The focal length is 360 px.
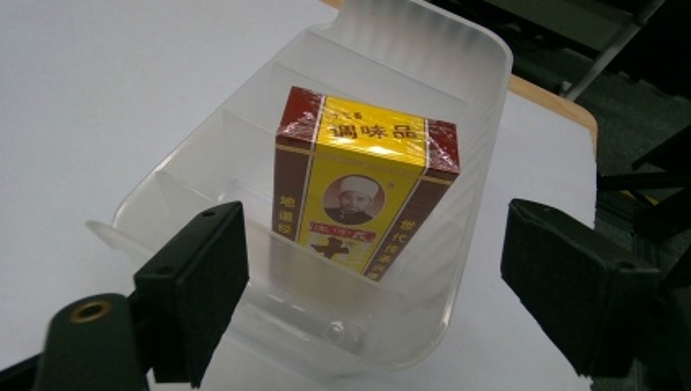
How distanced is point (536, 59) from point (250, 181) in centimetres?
195.7

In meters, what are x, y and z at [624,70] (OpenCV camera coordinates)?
(1.475, -0.655, 1.851)

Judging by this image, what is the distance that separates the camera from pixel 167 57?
0.297 m

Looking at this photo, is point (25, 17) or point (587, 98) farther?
point (587, 98)

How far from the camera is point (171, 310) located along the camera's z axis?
63 mm

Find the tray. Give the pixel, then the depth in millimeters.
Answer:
(479, 65), 254 millimeters

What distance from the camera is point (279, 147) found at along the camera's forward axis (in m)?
0.110

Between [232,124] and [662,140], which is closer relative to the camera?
[232,124]

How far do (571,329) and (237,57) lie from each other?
320mm

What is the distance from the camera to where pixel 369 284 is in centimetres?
15.1

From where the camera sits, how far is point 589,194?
310 mm

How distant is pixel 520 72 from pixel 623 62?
0.654 m

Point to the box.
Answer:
(364, 178)

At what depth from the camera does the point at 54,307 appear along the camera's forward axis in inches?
7.08

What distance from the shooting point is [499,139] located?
0.328 m

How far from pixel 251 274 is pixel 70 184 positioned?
5.03 inches

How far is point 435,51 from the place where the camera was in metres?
0.264

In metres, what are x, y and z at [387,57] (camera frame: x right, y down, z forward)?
(0.034, -0.109, 0.282)

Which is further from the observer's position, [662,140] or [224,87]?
[662,140]
